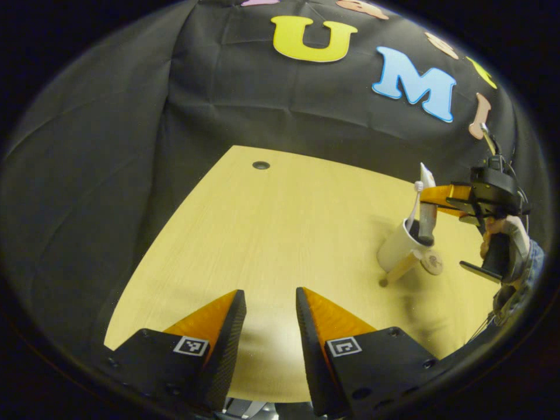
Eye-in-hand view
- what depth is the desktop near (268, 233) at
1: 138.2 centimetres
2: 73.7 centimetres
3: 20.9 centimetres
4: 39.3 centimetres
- 4
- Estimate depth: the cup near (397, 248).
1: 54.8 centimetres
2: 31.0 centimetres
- 2
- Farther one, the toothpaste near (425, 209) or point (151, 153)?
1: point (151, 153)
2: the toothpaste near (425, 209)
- 1
